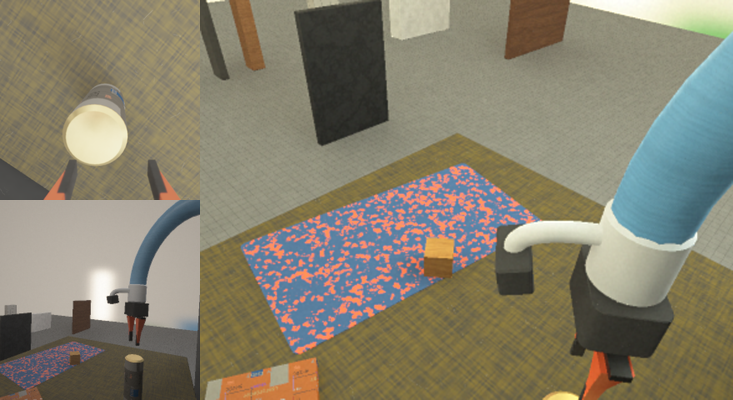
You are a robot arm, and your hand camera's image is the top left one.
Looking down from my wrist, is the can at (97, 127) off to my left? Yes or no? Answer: Yes.
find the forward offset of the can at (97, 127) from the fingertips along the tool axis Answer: 3.8cm.
